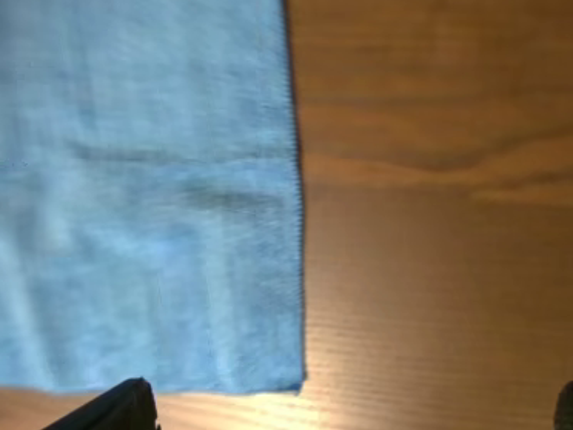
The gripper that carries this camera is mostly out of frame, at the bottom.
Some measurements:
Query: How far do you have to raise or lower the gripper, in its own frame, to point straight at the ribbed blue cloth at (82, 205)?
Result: 1.6 inches down.
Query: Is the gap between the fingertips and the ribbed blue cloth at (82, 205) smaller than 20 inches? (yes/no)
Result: Yes.
